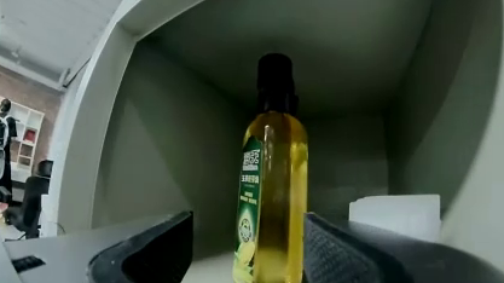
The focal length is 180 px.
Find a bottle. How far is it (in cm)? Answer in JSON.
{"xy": [273, 172], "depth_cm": 12.5}
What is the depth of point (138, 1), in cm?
12.1
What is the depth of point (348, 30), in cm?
14.9
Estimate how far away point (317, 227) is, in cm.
7.8
